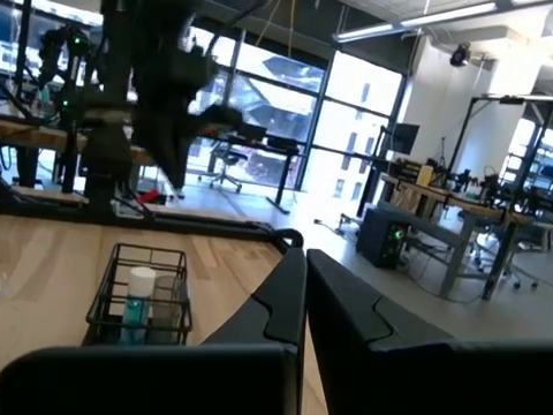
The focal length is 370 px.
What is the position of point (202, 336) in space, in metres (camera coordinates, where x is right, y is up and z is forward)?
(-0.088, -0.153, 0.448)

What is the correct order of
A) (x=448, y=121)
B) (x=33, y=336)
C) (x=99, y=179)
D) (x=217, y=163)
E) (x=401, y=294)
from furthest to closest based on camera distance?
(x=448, y=121) > (x=217, y=163) > (x=401, y=294) > (x=99, y=179) > (x=33, y=336)

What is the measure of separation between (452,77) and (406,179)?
2.162m

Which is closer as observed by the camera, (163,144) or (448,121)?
(163,144)

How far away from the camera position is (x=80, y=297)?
456mm

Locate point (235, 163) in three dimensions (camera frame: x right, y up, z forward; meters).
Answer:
(-0.488, 0.530, 4.496)

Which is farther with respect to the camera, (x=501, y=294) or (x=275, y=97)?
(x=275, y=97)

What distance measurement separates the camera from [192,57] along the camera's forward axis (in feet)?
1.313

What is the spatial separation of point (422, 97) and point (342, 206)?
70.25 inches

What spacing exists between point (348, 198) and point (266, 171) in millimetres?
1295

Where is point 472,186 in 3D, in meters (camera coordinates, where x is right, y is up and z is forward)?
(2.013, 0.218, 3.823)

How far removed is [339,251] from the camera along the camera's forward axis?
11.455ft

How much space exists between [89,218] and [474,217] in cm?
316.5

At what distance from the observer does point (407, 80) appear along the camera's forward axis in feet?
16.206

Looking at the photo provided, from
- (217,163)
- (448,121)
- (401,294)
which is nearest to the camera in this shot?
(401,294)

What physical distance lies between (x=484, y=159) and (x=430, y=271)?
1814mm

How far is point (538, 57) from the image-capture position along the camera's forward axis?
15.391 ft

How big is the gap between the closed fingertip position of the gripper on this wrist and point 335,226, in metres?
4.175

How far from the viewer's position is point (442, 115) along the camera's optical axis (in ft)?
16.430

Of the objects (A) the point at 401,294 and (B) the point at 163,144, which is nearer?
(B) the point at 163,144

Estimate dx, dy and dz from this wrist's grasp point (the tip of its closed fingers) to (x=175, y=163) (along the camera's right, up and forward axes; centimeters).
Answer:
(-12.3, 6.7, 30.8)

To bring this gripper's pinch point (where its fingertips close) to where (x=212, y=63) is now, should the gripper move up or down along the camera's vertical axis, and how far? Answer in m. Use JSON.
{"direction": "up", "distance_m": 0.177}

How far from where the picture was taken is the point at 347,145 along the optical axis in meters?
5.066

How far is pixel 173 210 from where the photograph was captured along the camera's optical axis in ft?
2.730

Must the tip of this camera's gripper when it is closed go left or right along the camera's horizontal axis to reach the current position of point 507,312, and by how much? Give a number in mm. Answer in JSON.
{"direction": "right", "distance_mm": 1868}

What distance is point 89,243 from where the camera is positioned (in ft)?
1.978

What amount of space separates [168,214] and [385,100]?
4.798 meters
